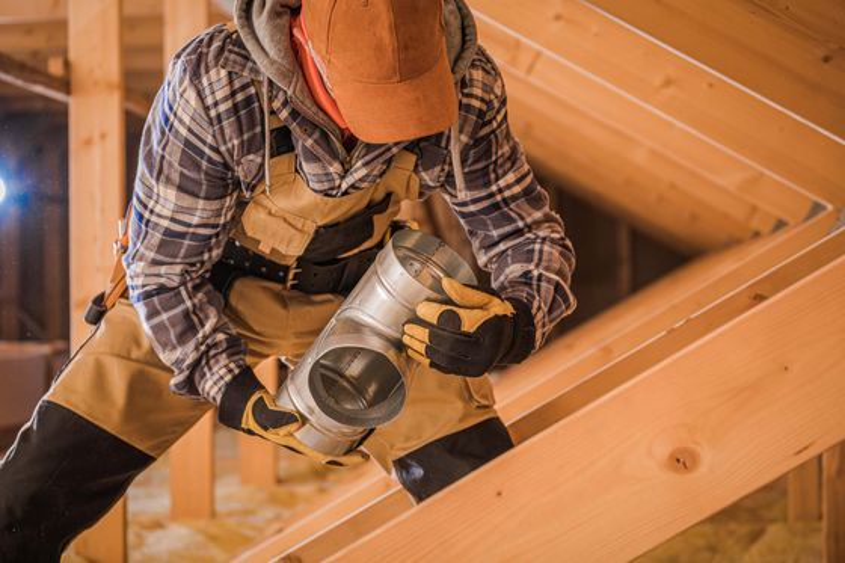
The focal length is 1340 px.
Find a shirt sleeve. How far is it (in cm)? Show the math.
Position in the image: (184, 236)
Edge pixels: (175, 58), (190, 393)
Size in pixels = sqrt((190 - 175)^2 + (393 - 58)^2) = 335 px
Actual size: about 44.3 cm
Depth = focal length * actual size / size in pixels = 1340 * 44.3 / 335 = 177.2 cm
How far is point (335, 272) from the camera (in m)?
1.950
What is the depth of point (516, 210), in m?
1.911
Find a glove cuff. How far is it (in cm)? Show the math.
Position in the image: (519, 334)
Edge pixels: (516, 363), (524, 302)
Size in pixels = sqrt((524 - 516)^2 + (363 - 302)^2) = 62 px
Actual size: about 8.0 cm
Depth = focal length * actual size / size in pixels = 1340 * 8.0 / 62 = 172.9 cm
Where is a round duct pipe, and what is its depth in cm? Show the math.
Position in the image: (368, 344)
Edge pixels: (308, 444), (432, 239)
Size in pixels = sqrt((432 - 308)^2 + (444 - 239)^2) = 240 px
Actual size: about 30.4 cm
Depth = focal length * actual size / size in pixels = 1340 * 30.4 / 240 = 169.7 cm
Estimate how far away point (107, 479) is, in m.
1.857
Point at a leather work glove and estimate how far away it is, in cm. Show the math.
Position in the image: (270, 420)
Edge pixels: (224, 391), (350, 465)
Size in pixels = sqrt((350 - 224)^2 + (465 - 391)^2) = 146 px
Actual size: about 19.1 cm
Depth = focal length * actual size / size in pixels = 1340 * 19.1 / 146 = 175.3 cm
